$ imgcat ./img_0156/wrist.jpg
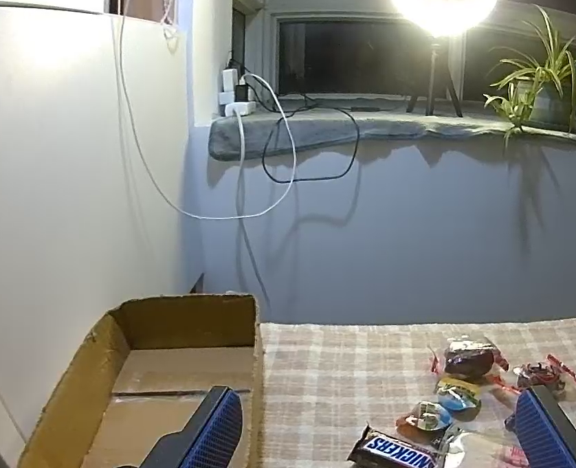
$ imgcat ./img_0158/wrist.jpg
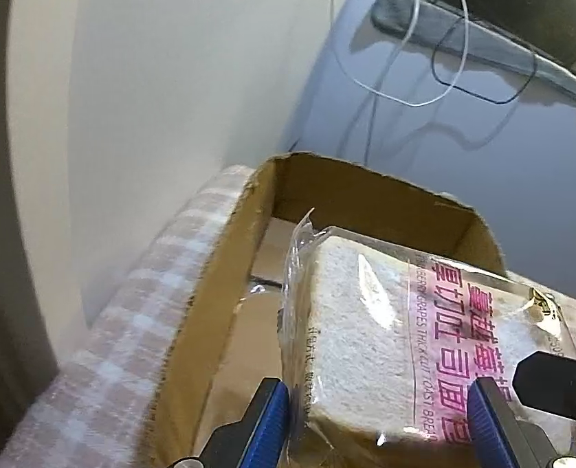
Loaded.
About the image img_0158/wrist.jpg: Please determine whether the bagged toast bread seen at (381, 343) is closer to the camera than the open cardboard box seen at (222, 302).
yes
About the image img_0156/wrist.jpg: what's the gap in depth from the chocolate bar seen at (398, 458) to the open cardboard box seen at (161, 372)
139 mm
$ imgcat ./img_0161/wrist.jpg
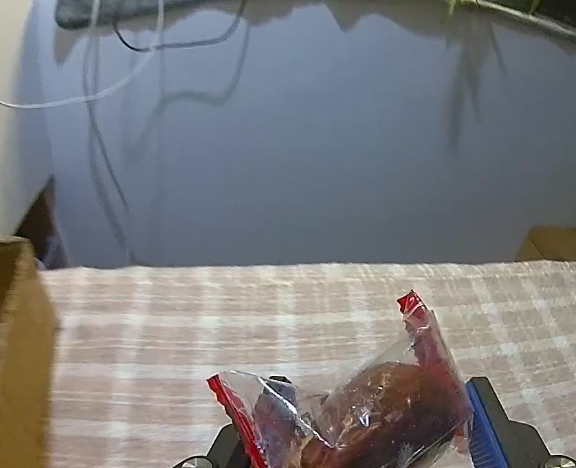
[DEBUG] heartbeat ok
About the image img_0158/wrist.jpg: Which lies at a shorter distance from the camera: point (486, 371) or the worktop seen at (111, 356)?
point (486, 371)
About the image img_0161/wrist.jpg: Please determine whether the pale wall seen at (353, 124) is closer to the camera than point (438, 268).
no
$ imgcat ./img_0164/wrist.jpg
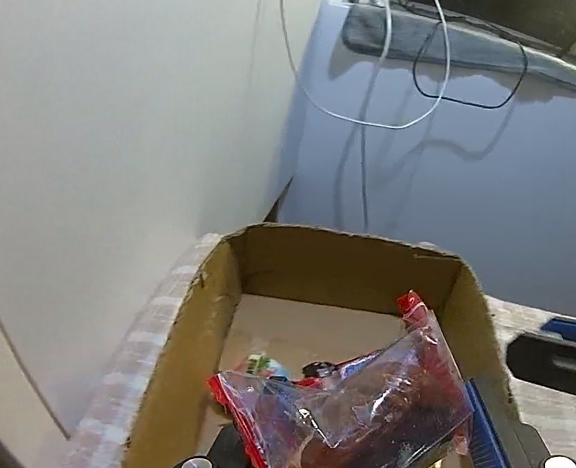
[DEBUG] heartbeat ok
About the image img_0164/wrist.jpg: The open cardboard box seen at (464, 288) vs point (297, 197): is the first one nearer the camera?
yes
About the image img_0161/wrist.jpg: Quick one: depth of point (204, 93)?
628 mm
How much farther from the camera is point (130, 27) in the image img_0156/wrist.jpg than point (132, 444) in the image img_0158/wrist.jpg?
372 mm
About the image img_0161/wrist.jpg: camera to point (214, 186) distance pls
723 mm
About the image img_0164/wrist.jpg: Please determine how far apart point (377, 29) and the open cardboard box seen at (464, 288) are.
492 mm
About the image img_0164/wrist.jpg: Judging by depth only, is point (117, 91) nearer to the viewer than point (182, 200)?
yes
